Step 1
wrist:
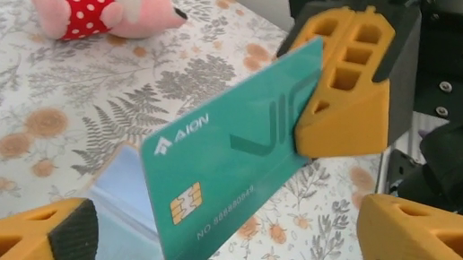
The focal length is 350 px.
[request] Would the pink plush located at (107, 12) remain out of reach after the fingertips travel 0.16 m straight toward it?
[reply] yes
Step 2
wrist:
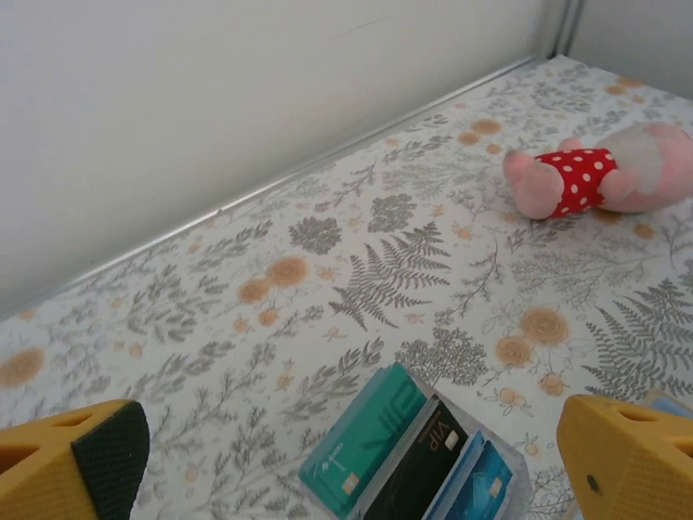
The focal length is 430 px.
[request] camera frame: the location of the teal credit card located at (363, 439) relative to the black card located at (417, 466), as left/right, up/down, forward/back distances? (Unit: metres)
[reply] left by 0.033 m; up by 0.014 m; forward by 0.007 m
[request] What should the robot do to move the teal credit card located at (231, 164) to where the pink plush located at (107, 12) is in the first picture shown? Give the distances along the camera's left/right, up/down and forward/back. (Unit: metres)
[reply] left by 0.147 m; up by 0.116 m; forward by 0.344 m
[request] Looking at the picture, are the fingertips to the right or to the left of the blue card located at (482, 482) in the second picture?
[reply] left
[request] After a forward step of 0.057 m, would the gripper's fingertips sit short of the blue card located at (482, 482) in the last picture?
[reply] yes
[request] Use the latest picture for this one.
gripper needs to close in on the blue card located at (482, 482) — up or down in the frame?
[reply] down
